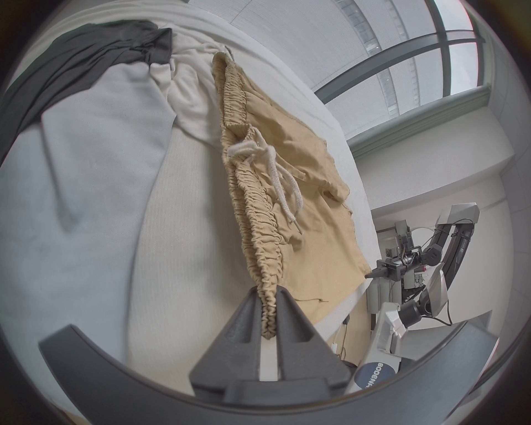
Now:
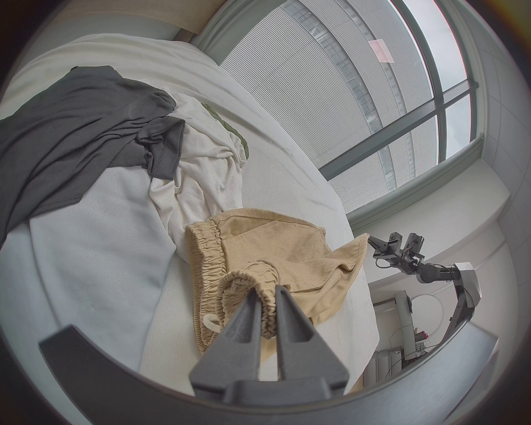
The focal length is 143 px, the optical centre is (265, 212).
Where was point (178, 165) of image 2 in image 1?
[171, 57]
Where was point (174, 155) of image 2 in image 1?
[166, 51]
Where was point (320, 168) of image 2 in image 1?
[315, 92]
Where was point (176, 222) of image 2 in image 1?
[174, 94]
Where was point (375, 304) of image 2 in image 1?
[377, 230]
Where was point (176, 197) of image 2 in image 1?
[172, 78]
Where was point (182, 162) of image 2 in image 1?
[174, 55]
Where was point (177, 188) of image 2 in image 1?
[172, 71]
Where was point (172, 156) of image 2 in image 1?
[164, 52]
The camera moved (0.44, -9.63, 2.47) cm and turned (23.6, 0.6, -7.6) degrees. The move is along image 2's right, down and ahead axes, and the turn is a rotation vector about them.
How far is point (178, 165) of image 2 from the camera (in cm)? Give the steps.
Same point in image 1: (171, 57)
Lens distortion: too large to triangulate
Depth by eye ≈ 14.2 cm
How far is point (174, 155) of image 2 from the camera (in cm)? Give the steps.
Same point in image 1: (166, 51)
Lens distortion: too large to triangulate
Depth by eye ≈ 14.0 cm
